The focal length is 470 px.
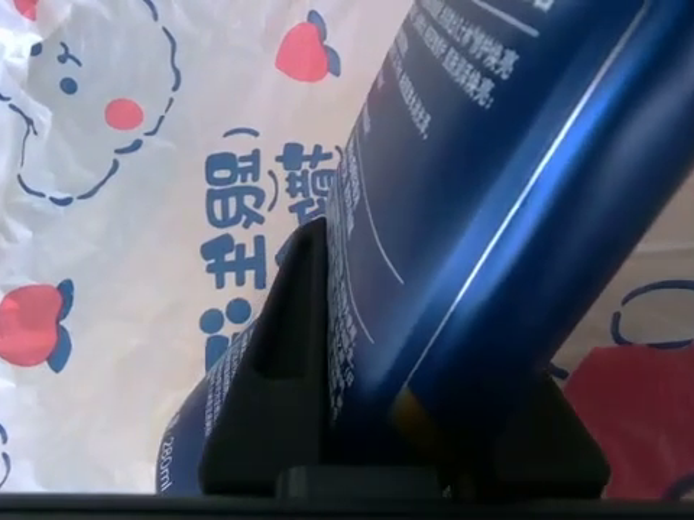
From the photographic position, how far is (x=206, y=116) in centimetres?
17.4

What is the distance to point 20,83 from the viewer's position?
0.469 ft

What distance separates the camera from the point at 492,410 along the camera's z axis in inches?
2.53

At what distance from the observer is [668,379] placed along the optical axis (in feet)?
0.322

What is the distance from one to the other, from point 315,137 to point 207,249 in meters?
0.060

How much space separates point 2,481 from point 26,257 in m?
0.060

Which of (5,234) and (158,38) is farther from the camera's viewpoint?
(158,38)

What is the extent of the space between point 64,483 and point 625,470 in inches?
5.41

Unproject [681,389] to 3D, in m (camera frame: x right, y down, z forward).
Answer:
(0.068, 0.026, 0.096)

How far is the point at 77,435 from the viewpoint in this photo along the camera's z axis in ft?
0.432

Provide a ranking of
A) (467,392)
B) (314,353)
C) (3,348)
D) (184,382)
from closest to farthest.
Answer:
(467,392), (314,353), (3,348), (184,382)

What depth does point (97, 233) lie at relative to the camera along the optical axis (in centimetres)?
15.0

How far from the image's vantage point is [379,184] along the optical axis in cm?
8.4

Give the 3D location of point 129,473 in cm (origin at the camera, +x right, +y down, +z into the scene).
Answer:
(-6.2, 6.1, 13.4)

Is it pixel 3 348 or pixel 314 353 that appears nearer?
pixel 314 353

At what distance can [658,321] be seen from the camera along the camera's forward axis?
0.104 meters

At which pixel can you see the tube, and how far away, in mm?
(516, 188), 51 mm

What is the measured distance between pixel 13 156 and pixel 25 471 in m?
0.089
